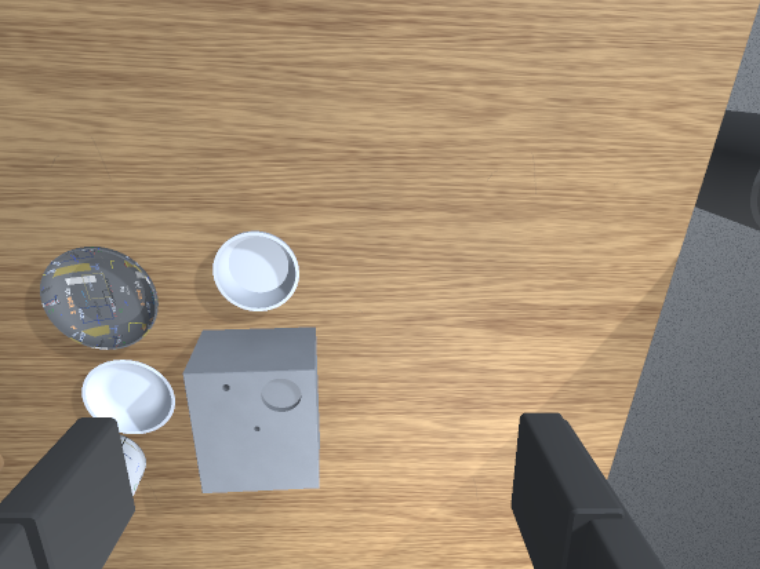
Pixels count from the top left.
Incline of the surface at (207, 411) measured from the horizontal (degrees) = 0
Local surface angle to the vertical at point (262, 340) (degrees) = 0
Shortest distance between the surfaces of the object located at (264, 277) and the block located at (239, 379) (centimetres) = 2.6
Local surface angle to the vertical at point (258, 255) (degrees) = 90
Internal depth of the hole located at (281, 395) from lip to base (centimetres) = 0.5
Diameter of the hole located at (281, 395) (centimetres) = 3.0
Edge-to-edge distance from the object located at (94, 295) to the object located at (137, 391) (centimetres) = 1.4
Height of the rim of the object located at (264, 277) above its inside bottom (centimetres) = 1.6
